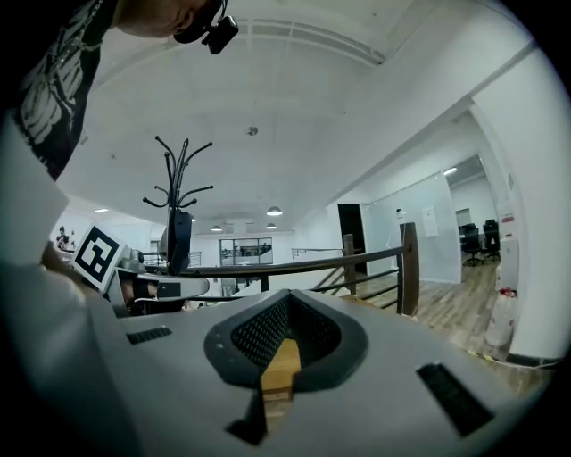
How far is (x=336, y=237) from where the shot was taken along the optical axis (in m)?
3.854

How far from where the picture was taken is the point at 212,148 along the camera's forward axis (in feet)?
9.556

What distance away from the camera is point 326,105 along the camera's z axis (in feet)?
6.705

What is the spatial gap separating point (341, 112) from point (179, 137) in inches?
143.67

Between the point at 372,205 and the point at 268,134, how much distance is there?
12.585 ft

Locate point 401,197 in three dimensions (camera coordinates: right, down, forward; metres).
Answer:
(3.045, -0.717, 2.990)

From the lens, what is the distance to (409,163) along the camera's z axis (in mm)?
2401

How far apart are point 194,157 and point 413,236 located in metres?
4.894

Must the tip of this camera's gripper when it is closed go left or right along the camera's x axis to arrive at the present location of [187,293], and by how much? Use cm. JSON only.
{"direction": "left", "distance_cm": 12.9}

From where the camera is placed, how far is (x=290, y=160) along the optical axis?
3736 mm

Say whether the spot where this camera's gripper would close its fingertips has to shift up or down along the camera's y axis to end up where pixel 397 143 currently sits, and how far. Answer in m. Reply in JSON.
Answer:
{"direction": "up", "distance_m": 1.035}

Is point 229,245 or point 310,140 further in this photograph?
point 229,245

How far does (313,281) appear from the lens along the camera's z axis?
8.032 feet

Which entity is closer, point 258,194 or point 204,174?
point 204,174

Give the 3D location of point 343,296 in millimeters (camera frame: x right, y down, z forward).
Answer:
(419, 560, 923)

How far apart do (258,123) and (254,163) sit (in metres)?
1.410

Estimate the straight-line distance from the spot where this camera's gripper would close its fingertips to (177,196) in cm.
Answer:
69.7

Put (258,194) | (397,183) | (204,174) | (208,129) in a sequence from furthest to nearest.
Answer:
(258,194), (204,174), (397,183), (208,129)

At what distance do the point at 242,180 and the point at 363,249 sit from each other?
477.6cm

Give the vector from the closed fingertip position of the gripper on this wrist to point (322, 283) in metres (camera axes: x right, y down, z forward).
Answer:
(0.648, 1.096, 2.341)

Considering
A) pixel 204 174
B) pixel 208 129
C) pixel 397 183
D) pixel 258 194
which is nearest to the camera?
pixel 208 129

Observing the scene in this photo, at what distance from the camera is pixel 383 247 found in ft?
11.995

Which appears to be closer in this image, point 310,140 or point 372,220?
point 310,140

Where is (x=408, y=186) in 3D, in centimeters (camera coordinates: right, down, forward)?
(308.4, -96.6, 276.2)

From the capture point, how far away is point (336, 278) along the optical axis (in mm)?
2582

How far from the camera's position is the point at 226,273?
887 mm

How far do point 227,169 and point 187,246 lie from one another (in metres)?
4.052
